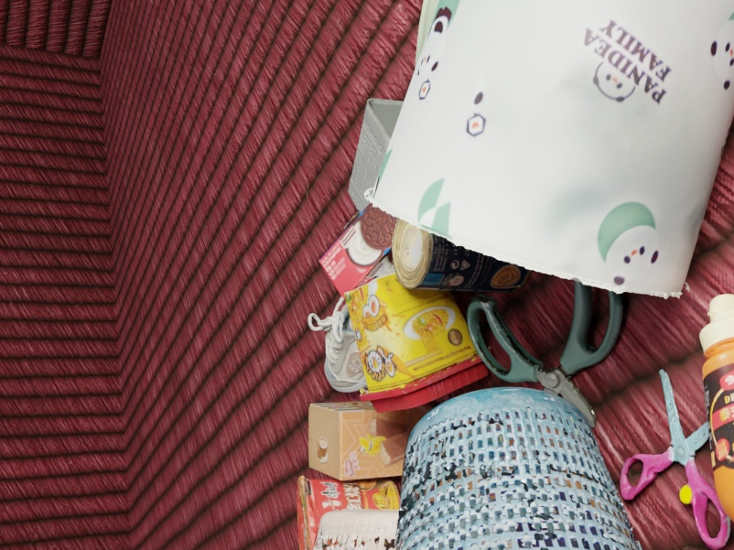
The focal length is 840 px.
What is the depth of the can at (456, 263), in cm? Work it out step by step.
Edges: (392, 237), (521, 286)
True size ≈ 12.5 cm
Apparent size = √((521 - 392)² + (286 - 237)²) = 138 px
Depth = focal length × true size / apparent size = 840 × 12.5 / 138 = 76.1 cm
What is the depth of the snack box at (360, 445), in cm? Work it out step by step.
Edges: (307, 439), (407, 439)
True size ≈ 11.6 cm
Apparent size = 407 - 307 = 100 px
Depth = focal length × true size / apparent size = 840 × 11.6 / 100 = 97.4 cm
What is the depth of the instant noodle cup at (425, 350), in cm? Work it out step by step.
Edges: (377, 278), (431, 401)
True size ≈ 13.1 cm
Apparent size = √((431 - 377)² + (401 - 278)²) = 134 px
Depth = focal length × true size / apparent size = 840 × 13.1 / 134 = 82.1 cm
